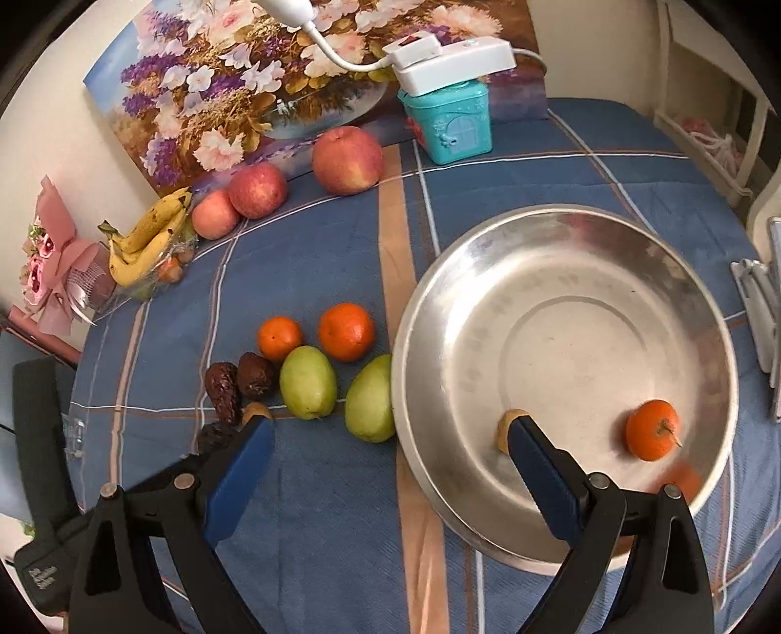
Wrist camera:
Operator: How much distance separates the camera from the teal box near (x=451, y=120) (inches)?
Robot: Roughly 9.0 inches.
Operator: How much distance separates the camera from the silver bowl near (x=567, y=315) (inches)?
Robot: Roughly 7.0 inches.
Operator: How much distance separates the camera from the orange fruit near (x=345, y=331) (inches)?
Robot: Roughly 7.5 inches.
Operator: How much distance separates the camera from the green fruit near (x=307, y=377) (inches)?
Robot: Roughly 7.1 inches.
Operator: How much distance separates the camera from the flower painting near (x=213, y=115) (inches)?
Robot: Roughly 10.2 inches.
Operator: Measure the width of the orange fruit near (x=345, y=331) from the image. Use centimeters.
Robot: About 3.8 centimeters.
